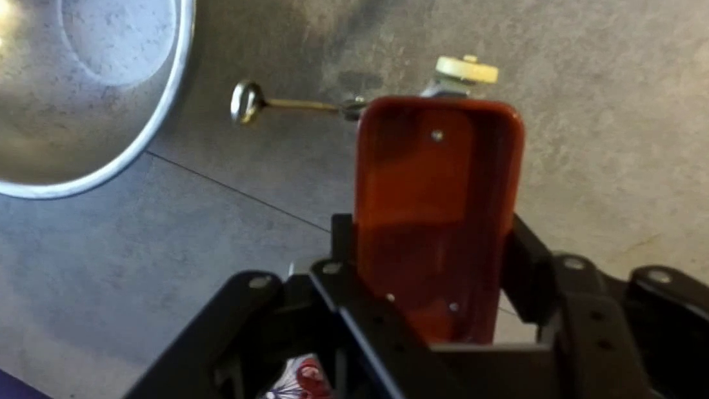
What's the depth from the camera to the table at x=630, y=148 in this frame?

Approximately 9.4 inches.

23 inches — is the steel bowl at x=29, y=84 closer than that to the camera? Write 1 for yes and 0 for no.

1

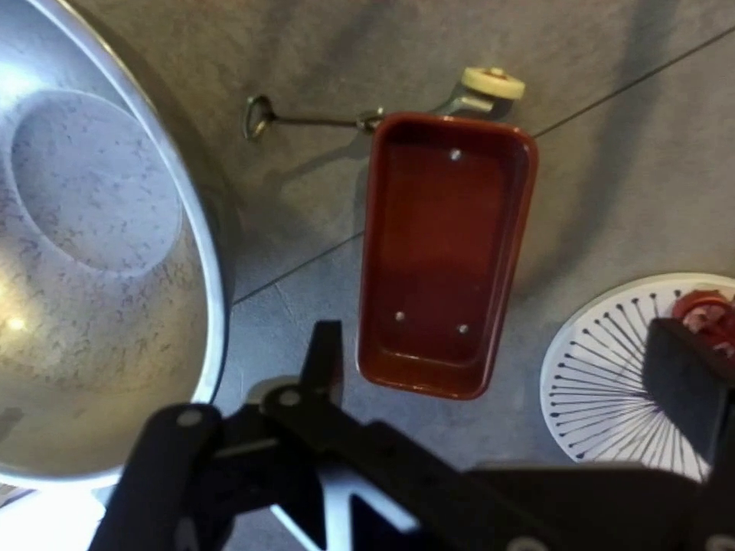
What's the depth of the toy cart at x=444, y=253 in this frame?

Approximately 7.6 inches.

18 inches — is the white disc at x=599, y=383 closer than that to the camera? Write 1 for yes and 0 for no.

1

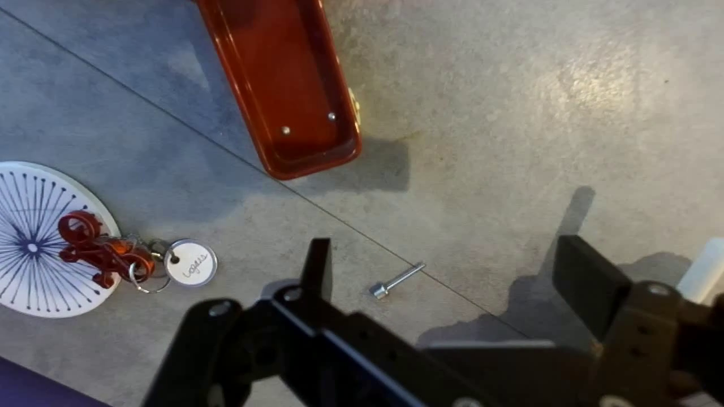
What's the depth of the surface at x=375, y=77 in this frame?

Approximately 8.9 inches.

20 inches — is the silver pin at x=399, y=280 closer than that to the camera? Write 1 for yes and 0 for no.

1

